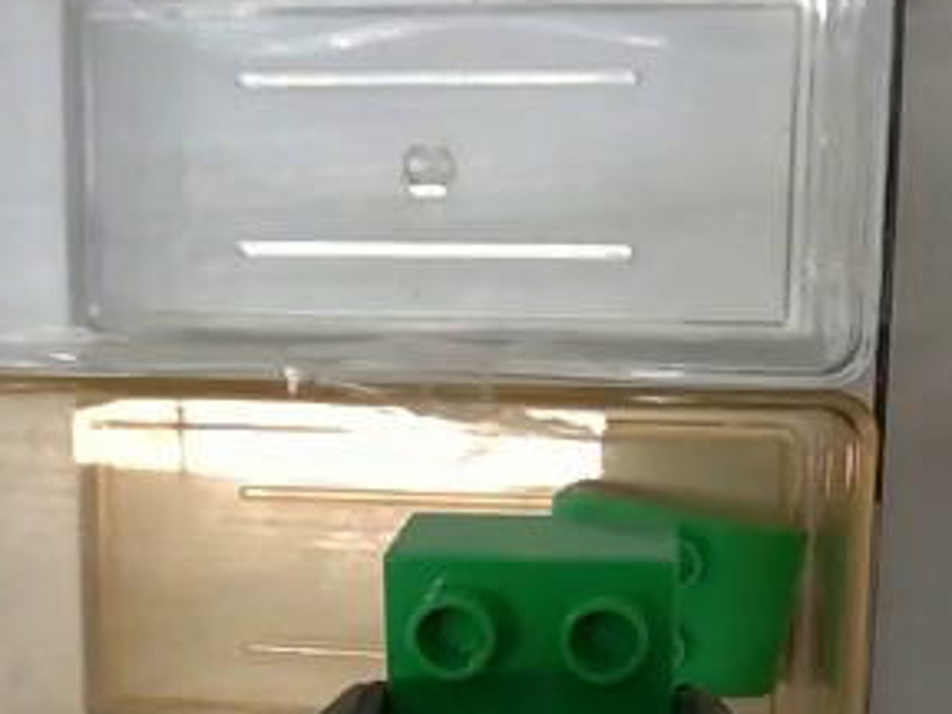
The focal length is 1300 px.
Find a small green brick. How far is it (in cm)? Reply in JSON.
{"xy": [527, 626], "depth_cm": 13.8}
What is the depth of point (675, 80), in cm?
24.4
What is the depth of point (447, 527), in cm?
14.8
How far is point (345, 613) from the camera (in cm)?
26.5
